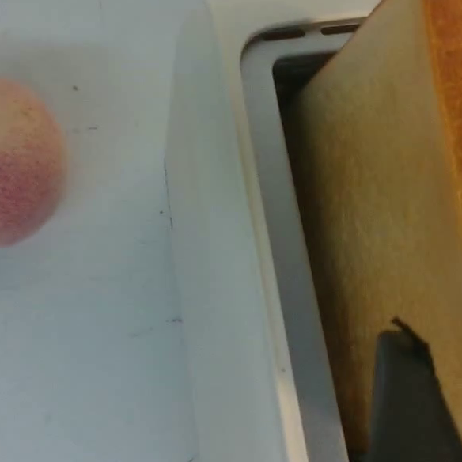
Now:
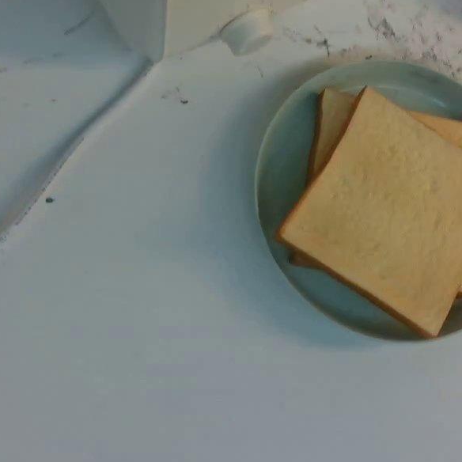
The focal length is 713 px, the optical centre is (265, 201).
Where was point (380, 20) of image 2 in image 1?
out of view
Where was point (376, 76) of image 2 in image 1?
out of view
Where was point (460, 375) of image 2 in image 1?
out of view
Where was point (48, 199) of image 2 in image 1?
out of view
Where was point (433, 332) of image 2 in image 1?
out of view
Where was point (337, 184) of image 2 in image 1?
out of view
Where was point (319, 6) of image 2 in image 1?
out of view
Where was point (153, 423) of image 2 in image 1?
out of view
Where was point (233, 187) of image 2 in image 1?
out of view
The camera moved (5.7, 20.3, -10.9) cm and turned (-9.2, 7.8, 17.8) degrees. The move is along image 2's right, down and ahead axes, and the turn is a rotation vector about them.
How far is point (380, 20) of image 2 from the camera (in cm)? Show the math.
Match in image 1: out of view, so can't triangulate
Depth by eye ≈ 50.5 cm
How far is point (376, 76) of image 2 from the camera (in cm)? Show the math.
Match in image 1: out of view, so can't triangulate
Depth by eye ≈ 46.2 cm
